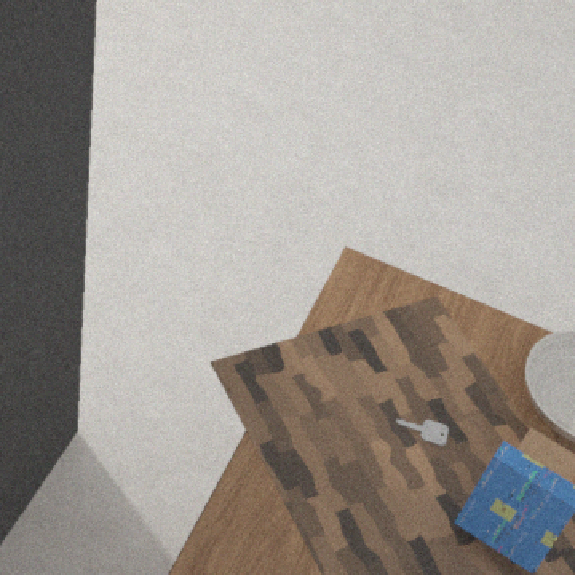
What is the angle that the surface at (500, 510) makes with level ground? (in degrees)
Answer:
68°.
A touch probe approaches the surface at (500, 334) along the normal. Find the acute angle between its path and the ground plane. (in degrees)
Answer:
90°.
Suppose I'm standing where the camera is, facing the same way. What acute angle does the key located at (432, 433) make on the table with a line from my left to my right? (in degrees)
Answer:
15°.
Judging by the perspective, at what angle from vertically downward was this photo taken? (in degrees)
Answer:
42°.
